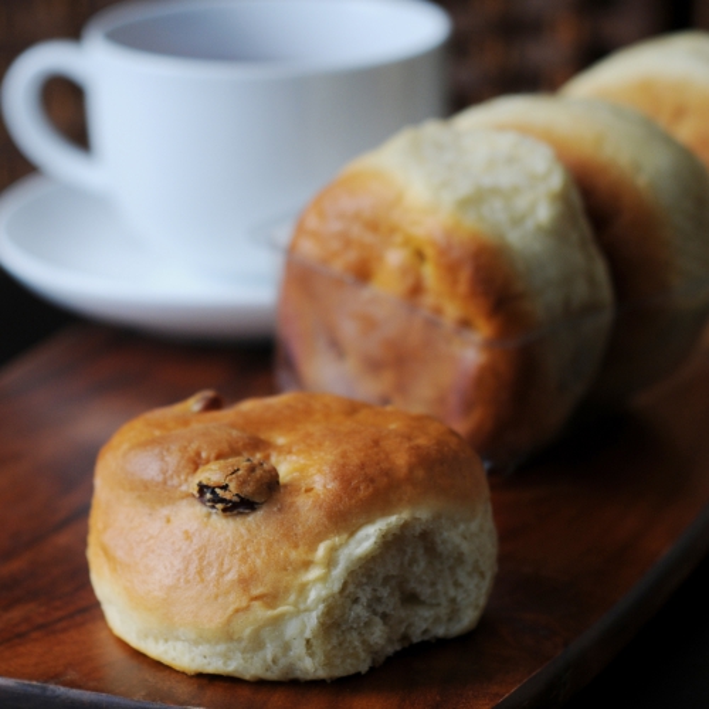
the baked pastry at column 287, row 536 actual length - 7.2 centimeters
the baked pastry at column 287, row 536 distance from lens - 30.6 centimeters
